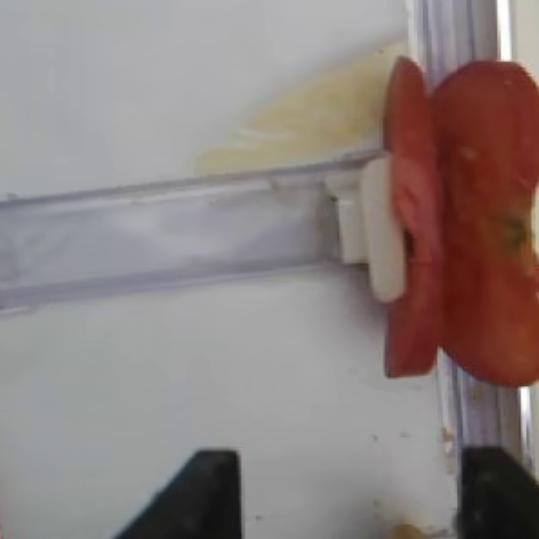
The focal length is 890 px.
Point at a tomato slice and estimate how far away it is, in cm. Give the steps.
Position in the image: (414, 314)
Edges: (414, 62), (414, 374)
Size in pixels = 374 - 62 = 312 px
Actual size ≈ 8.8 cm
Distance from the camera = focal length × actual size / size in pixels = 890 × 8.8 / 312 = 25.1 cm
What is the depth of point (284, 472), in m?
0.31
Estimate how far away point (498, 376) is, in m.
0.26
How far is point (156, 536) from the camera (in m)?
0.09
